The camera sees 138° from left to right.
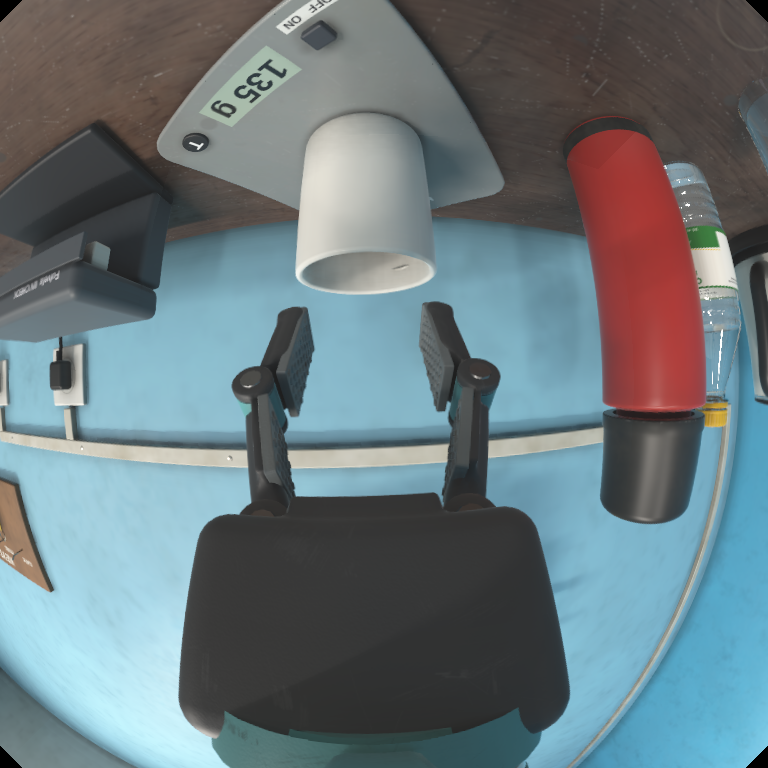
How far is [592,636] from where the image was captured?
13.74 inches

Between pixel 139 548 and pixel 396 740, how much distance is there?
0.476 metres

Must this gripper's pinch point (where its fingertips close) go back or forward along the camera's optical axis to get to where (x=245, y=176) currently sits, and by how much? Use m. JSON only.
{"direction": "forward", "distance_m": 0.050}

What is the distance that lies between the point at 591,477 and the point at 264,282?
1.494 feet

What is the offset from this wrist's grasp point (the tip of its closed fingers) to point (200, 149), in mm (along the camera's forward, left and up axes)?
(4, 109, 132)

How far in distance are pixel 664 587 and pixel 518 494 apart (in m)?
0.487

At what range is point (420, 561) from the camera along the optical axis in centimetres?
4.8

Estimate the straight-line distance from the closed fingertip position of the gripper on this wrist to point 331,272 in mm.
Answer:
89

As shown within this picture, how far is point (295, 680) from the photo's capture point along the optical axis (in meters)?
0.033

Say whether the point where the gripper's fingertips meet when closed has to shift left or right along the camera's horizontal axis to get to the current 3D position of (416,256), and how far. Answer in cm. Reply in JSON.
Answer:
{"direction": "right", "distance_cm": 2.3}

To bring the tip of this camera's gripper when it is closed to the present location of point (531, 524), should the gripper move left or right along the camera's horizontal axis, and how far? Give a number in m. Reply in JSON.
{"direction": "right", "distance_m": 0.037}

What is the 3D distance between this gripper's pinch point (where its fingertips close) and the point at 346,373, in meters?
0.184

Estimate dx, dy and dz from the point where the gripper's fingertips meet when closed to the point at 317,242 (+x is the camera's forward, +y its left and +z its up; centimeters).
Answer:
(0.4, 2.4, 5.0)

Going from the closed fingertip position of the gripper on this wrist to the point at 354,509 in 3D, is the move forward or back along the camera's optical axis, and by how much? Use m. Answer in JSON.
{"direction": "back", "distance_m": 0.074}

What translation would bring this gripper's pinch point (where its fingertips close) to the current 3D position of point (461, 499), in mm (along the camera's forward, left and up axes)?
(-65, -26, -45)

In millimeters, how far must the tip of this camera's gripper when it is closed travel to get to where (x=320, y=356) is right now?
189

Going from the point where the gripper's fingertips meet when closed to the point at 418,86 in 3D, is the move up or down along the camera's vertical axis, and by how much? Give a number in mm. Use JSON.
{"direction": "up", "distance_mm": 138}

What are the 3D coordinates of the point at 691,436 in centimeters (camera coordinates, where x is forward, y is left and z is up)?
(11.7, -17.3, -3.0)

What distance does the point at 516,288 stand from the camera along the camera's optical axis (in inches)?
12.78

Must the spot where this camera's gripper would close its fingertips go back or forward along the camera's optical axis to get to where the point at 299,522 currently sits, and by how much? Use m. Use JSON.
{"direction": "back", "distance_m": 0.080}
